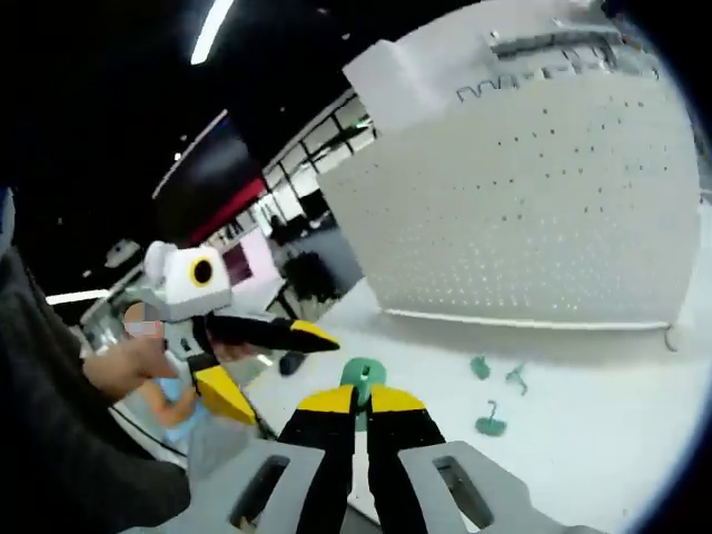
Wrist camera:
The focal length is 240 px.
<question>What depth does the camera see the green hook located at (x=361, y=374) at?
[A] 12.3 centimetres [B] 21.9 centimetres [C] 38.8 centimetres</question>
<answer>[A] 12.3 centimetres</answer>
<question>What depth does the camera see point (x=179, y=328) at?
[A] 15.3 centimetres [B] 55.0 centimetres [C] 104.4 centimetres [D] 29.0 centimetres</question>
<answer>[A] 15.3 centimetres</answer>
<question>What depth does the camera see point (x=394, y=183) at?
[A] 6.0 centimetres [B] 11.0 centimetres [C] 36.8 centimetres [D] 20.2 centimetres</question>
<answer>[C] 36.8 centimetres</answer>
